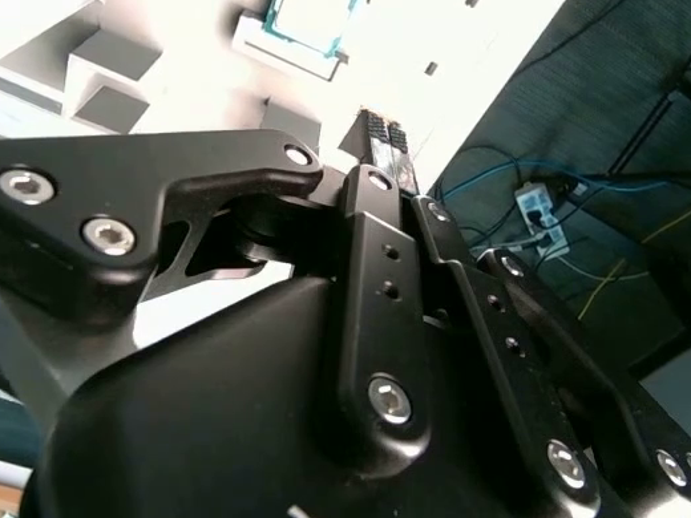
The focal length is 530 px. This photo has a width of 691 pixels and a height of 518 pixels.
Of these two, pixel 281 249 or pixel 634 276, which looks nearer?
pixel 281 249

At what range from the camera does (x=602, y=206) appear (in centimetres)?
129.5

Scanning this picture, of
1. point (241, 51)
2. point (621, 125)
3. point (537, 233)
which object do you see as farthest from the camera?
point (537, 233)

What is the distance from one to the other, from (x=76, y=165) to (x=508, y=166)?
127.8 cm

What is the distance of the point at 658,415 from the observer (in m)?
0.105

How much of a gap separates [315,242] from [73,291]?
5.9 cm

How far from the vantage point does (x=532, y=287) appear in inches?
4.87

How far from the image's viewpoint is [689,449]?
0.330ft

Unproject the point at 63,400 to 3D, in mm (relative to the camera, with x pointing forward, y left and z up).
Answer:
(64, 35, -17)

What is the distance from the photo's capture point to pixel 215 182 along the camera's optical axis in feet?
0.316

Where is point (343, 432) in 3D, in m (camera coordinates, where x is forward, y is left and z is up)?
(0.065, 0.000, -0.021)

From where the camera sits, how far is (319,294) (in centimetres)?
9.0

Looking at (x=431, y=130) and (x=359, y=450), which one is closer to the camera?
(x=359, y=450)

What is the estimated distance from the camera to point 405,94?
0.973ft

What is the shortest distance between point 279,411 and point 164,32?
25.8 centimetres

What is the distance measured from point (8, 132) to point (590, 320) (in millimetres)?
1581

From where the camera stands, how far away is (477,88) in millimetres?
290

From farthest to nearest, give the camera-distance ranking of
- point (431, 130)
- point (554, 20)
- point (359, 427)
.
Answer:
point (554, 20)
point (431, 130)
point (359, 427)

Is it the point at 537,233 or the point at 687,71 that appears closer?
the point at 687,71

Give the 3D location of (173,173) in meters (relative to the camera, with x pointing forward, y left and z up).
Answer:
(0.090, 0.030, 0.015)

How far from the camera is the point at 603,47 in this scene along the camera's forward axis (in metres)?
1.080

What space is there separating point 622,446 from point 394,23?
231mm

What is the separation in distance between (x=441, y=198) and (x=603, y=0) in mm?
539
